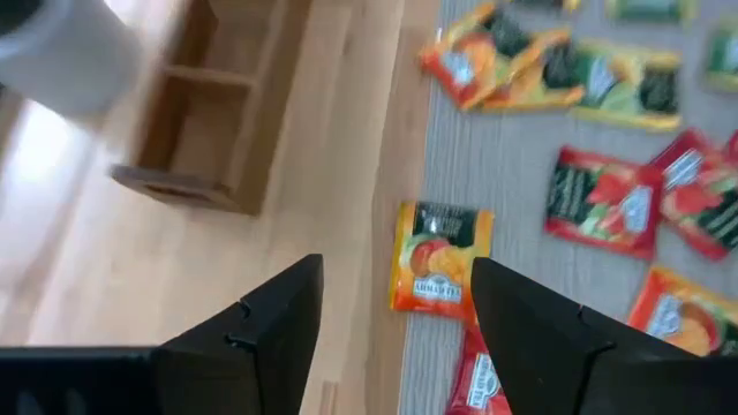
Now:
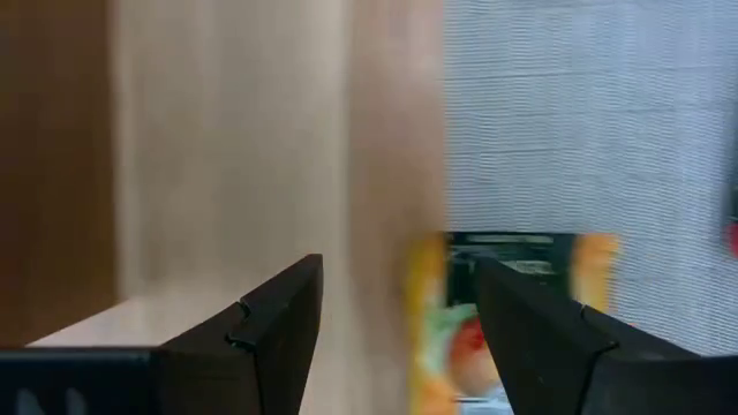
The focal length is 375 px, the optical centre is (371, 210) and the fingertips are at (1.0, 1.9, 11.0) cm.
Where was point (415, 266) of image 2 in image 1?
[401, 213]
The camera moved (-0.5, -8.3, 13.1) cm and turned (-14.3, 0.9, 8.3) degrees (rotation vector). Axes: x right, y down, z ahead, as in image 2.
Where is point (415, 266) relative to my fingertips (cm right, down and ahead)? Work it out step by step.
In image 1: (401, 213)
Lens distortion: small
Corrected for the turn = (401, 213) rotated by (14.3, -0.9, -8.3) degrees = (389, 114)
Disparity in y = 114 - 266 = -152 px
Pixels from centre = 114 - 210 = -96 px
Depth = (focal length * move down - pixels from centre * move ahead) / disparity = (375 * (-8.3) - (-96) * 13.1) / (-152) = (-3112.5 - (-1257.6)) / (-152) = -1854.9 / (-152) = 12.2 cm
Right of the camera = (x - centre x) * depth / focal length = (415 - 371) * 12.2 / 375 = 1.4 cm
Down from the camera = (y - centre y) * depth / focal length = (266 - 210) * 12.2 / 375 = 1.8 cm
From the fingertips = (right, down, depth) - fingertips = (1.4, 1.8, 12.2) - (1.0, 1.9, 11.0) = (0.4, -0.1, 1.2) cm
Is that point where the fingertips would close? maybe
